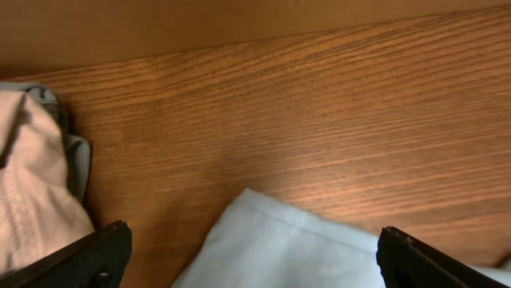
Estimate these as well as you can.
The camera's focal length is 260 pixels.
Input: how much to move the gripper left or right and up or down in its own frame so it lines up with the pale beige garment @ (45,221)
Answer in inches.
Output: The in-plane displacement from the gripper axis to the pale beige garment @ (45,221) amounts to 4.8 inches to the left and 1.3 inches down.
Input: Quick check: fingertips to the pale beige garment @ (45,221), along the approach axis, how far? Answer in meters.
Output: For the fingertips to be even with the pale beige garment @ (45,221), the arm must advance 0.042 meters.
